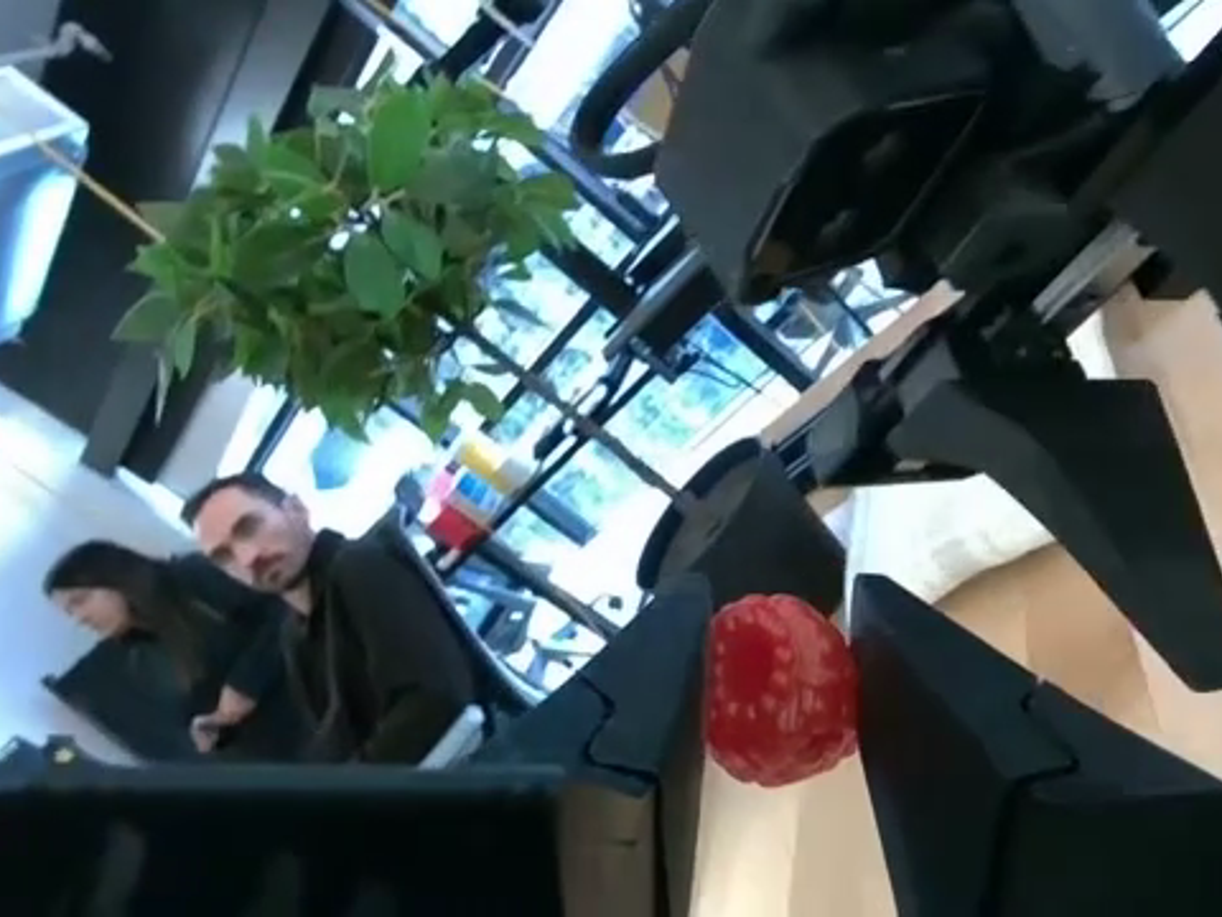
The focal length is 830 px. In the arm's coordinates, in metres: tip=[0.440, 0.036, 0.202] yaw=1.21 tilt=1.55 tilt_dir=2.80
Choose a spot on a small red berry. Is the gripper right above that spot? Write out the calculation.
Small red berry: pixel (777, 694)
Going straight down, the gripper lands at: (783, 610)
Offset right in the image ≈ -0.003 m
Offset up in the image ≈ -0.014 m
Image right, in the arm's axes = (cos(yaw), sin(yaw)) = (cos(1.21), sin(1.21)) = (0.353, 0.936)
Image up, in the arm's axes = (-sin(yaw), cos(yaw)) = (-0.936, 0.353)
Move = offset right * image right + offset up * image up = -0.003 * (0.353, 0.936) + (-0.014) * (-0.936, 0.353) = (0.012, -0.008) m
Goal = tip + move = (0.440, 0.036) + (0.012, -0.008) = (0.452, 0.028) m
Distance to move = sqrt(0.012^2 + (-0.008)^2) = 0.014 m
Lined up (within 0.02 m)? 0.014 < 0.02, so yes
